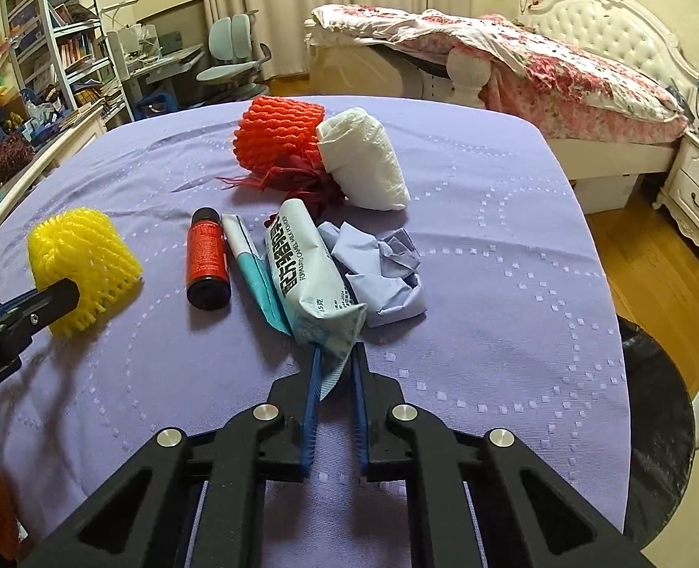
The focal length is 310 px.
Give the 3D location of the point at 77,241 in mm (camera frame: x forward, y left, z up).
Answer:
(123, 149, 22)

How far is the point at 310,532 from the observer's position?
0.286 ft

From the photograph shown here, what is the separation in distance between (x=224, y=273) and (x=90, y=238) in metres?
0.09

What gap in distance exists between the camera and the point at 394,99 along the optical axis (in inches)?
13.33

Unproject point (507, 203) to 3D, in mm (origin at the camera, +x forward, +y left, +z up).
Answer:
(193, -110, 55)

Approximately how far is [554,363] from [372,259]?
0.10m

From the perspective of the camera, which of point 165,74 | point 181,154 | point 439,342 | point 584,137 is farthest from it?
point 165,74

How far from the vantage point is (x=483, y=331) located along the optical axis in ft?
0.44

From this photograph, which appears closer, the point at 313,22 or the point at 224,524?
the point at 224,524

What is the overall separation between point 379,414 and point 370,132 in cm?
14.3

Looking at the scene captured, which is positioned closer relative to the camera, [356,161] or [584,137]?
[356,161]

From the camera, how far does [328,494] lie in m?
0.10

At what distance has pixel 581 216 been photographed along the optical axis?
0.18m

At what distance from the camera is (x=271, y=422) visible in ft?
0.23

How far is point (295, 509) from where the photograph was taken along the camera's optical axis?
3.66 inches

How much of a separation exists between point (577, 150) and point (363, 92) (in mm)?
838

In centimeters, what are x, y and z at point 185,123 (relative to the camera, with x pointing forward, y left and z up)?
(35.9, 23.2, 22.7)

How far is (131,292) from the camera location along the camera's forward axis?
0.540 feet

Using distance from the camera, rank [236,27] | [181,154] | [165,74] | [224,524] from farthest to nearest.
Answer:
[236,27] > [165,74] > [181,154] > [224,524]

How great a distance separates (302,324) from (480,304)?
0.284 feet

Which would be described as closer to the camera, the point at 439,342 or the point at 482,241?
the point at 439,342

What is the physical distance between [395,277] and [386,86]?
37.31 inches

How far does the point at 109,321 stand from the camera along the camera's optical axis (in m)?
0.15
